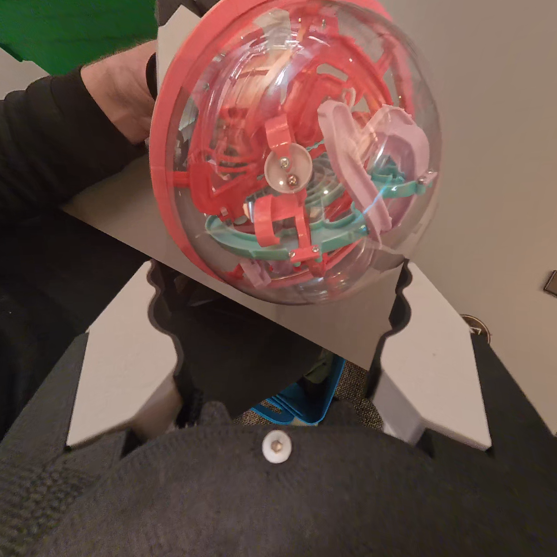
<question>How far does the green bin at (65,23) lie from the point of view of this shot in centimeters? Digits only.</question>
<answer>28.0</answer>
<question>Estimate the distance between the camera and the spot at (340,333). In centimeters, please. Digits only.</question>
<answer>22.7</answer>
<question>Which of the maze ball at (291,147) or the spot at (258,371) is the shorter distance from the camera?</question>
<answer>maze ball at (291,147)</answer>
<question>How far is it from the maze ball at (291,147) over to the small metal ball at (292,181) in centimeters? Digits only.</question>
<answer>1.4</answer>
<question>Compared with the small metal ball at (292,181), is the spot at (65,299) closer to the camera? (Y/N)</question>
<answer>N.</answer>
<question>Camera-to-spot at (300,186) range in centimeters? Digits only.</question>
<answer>10.1</answer>
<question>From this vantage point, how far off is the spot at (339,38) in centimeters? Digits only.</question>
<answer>9.8</answer>
